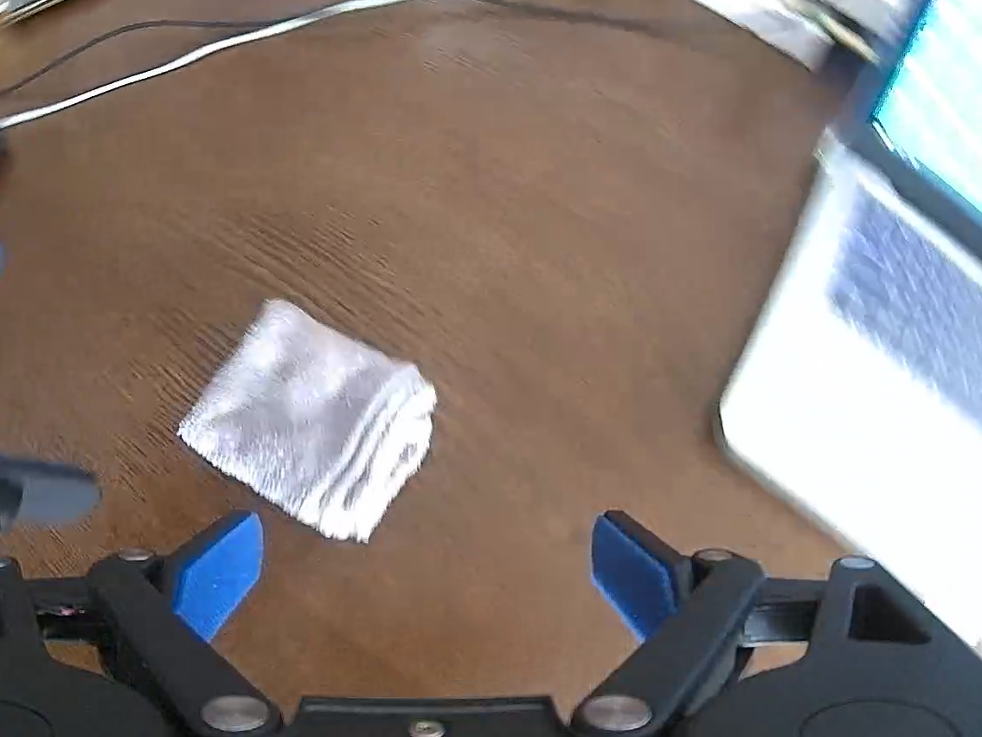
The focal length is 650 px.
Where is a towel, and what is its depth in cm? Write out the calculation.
Pixel: (316, 420)
Edges: (266, 498), (363, 345)
Size in the image = sqrt((363 - 266)**2 + (498 - 345)**2) = 181 px
Actual size ~ 8.0 cm
Distance = focal length * actual size / size in the image = 650 * 8.0 / 181 = 28.7 cm
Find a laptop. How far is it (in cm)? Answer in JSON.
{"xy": [916, 389], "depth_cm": 31.9}
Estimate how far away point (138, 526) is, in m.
0.26
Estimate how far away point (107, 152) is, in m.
0.36
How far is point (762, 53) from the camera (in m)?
0.40
